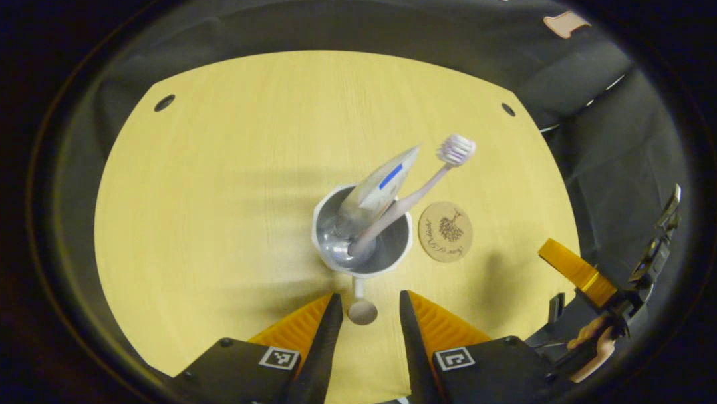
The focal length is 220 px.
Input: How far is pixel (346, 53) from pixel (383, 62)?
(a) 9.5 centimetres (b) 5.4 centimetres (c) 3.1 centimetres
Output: a
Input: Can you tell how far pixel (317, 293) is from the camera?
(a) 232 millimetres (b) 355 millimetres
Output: a
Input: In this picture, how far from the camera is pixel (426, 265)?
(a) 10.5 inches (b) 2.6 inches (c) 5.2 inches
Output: a
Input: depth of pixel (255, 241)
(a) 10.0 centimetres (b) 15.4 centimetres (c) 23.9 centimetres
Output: c
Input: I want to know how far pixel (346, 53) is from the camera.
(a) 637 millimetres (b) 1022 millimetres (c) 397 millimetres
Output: c
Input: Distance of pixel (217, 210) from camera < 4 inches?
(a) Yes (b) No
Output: b
